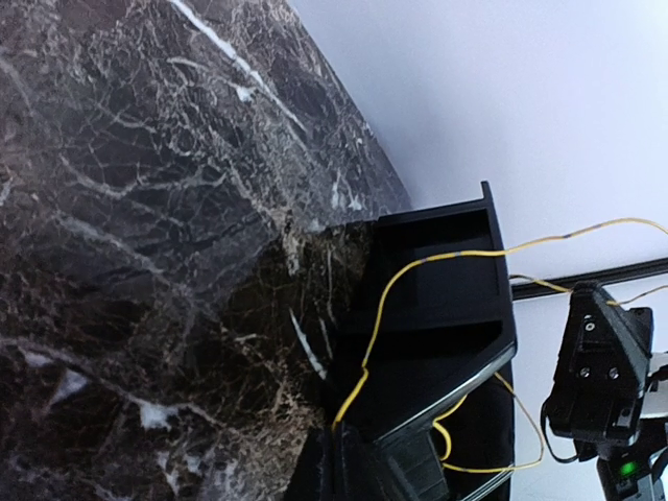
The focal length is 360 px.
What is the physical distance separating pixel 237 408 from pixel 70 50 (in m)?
0.107

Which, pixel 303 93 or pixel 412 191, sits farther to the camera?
pixel 412 191

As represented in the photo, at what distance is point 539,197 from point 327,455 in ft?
1.472

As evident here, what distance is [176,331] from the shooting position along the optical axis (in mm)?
84

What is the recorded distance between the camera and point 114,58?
0.073 metres

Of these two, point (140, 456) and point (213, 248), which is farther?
point (213, 248)

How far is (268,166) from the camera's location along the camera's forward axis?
0.134 m

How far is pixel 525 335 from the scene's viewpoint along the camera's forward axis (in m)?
0.695

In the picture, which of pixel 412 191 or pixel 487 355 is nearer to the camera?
pixel 487 355

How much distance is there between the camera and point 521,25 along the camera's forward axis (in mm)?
199

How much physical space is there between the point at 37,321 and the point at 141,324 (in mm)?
26

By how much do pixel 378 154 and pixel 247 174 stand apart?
179 mm

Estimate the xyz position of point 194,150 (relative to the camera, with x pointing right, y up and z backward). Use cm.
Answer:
(-3.9, 3.0, -9.8)

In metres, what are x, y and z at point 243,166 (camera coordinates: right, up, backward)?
(-0.028, 0.029, -0.119)

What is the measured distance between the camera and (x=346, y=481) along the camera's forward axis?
0.215ft

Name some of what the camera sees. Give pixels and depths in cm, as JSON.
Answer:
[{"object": "tray wall", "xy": [491, 224], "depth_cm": 17.6}]

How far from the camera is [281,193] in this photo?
0.454ft

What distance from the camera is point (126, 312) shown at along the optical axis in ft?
0.236
